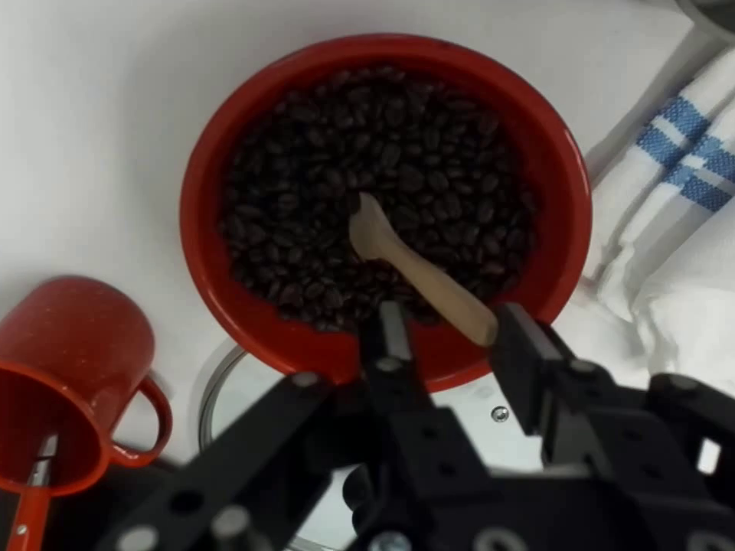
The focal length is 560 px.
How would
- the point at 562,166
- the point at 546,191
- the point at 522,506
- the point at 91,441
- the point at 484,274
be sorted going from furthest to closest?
the point at 91,441 → the point at 484,274 → the point at 546,191 → the point at 562,166 → the point at 522,506

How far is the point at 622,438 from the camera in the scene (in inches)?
3.95

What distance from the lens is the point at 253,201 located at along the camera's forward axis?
0.246m

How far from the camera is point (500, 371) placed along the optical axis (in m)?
0.169

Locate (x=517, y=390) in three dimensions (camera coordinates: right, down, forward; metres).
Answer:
(0.041, 0.031, 0.154)

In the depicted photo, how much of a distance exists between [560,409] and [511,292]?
13.2 cm

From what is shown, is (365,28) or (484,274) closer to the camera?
(365,28)

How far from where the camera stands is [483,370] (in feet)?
0.861

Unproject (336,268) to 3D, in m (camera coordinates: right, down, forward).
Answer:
(-0.015, -0.003, 0.268)

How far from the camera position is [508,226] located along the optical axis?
0.248 m

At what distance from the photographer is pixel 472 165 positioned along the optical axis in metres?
0.243

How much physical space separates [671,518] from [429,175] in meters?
0.186

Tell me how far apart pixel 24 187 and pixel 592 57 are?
0.918 ft

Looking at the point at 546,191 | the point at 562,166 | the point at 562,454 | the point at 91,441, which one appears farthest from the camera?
the point at 91,441

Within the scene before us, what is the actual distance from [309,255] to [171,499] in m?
0.185

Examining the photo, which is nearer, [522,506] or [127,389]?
[522,506]

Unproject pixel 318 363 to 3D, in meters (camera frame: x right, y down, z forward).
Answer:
(-0.024, 0.042, 0.266)

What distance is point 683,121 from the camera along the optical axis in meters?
0.239

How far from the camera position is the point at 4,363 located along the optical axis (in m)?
0.243

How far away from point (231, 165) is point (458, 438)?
0.561 feet

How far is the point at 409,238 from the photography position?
0.265 metres

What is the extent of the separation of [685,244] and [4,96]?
323 mm
